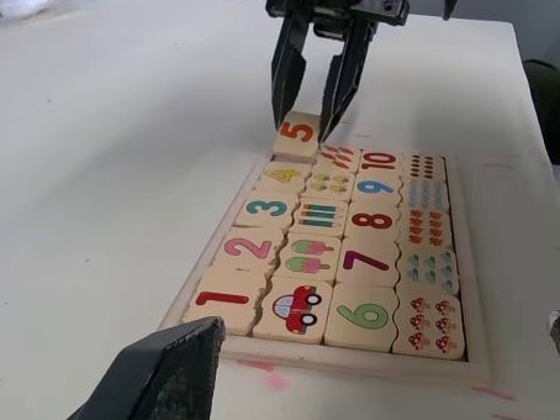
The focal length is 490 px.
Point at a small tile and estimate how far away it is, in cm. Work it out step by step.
Pixel: (360, 323)
Edges: (329, 313), (393, 320)
Apparent span = sqrt((393 - 329)^2 + (320 - 313)^2) = 64 px
Actual span: about 2.7 cm
Distance from the camera = focal length * actual span / apparent span = 490 * 2.7 / 64 = 20.7 cm
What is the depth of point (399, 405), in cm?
17.3
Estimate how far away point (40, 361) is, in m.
0.18
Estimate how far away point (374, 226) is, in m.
0.26
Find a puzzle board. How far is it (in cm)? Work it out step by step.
Pixel: (336, 267)
Edges: (208, 246), (474, 272)
Apparent span = sqrt((474 - 208)^2 + (272 - 246)^2) = 267 px
Actual span: about 13.0 cm
Distance from the camera = focal length * actual span / apparent span = 490 * 13.0 / 267 = 23.9 cm
